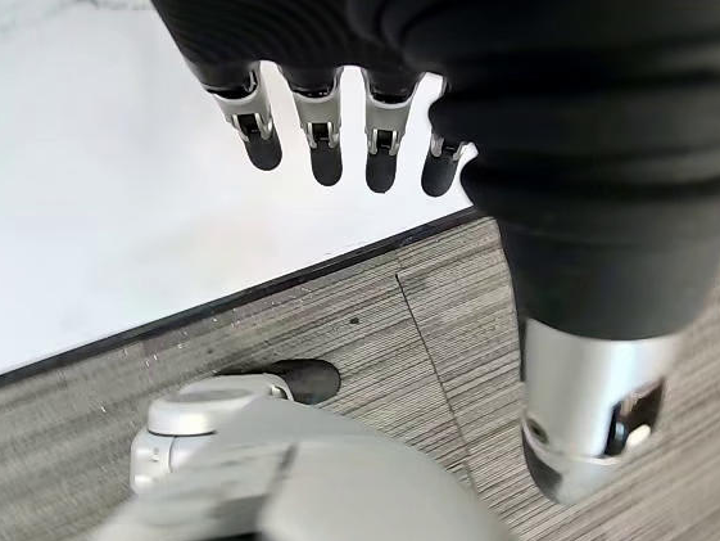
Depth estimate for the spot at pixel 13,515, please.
52.5 centimeters.

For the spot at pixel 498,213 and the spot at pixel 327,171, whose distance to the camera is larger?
The spot at pixel 327,171.

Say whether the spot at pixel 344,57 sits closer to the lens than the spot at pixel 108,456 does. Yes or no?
Yes.

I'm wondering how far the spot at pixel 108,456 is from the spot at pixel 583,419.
66.1 centimeters.

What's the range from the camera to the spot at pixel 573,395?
8.0 centimeters.

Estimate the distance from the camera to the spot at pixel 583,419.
8.3 centimeters.

